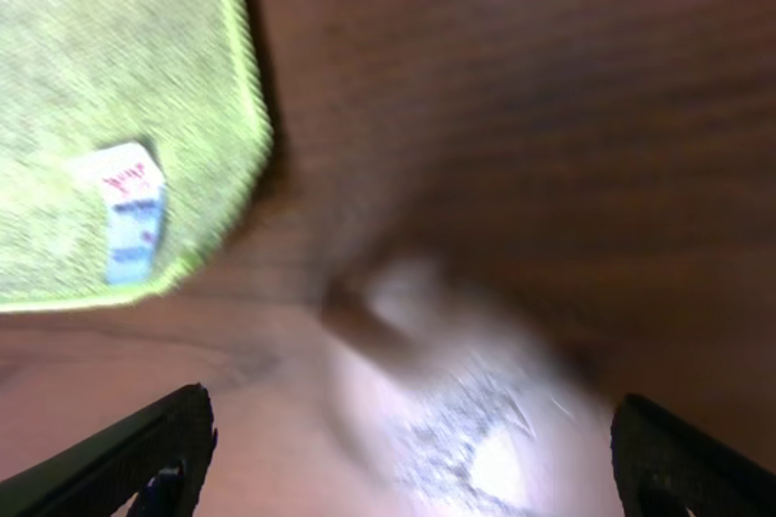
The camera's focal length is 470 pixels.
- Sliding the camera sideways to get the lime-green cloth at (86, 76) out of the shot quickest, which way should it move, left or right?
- Right.
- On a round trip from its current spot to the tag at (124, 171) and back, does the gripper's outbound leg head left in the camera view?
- Yes.
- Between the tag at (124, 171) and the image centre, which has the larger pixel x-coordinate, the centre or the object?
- The centre.
